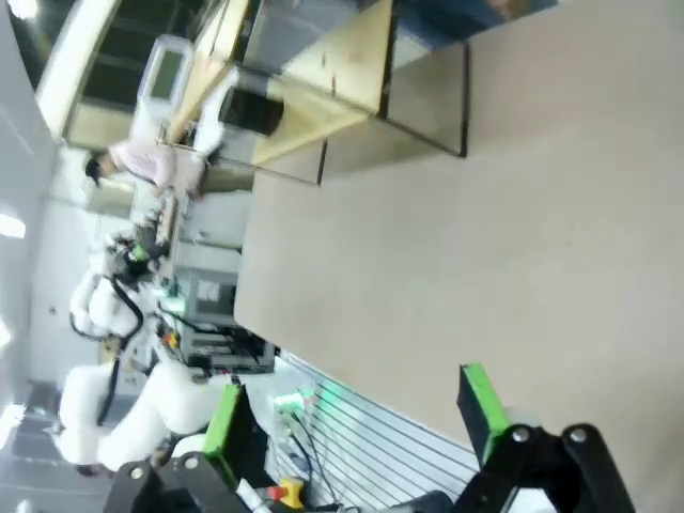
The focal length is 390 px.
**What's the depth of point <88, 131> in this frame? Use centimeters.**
about 431.1cm

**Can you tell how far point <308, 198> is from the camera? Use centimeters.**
about 86.9cm

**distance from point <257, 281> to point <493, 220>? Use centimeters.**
about 73.4cm

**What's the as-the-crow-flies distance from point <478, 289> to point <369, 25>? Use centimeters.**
about 38.7cm

